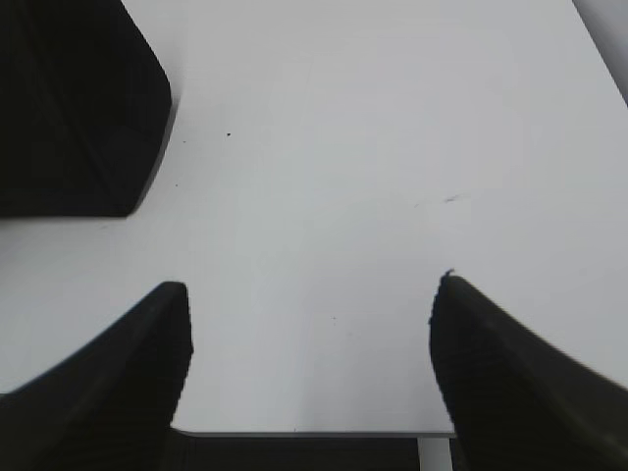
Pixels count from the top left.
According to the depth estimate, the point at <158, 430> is 3.9 inches from the camera.
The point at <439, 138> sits 17.4 inches from the camera.
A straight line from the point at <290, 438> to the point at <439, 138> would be 11.1 inches long.
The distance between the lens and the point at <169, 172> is 17.5 inches.
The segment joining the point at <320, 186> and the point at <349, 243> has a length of 2.5 inches.
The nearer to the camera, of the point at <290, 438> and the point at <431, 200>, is the point at <290, 438>.
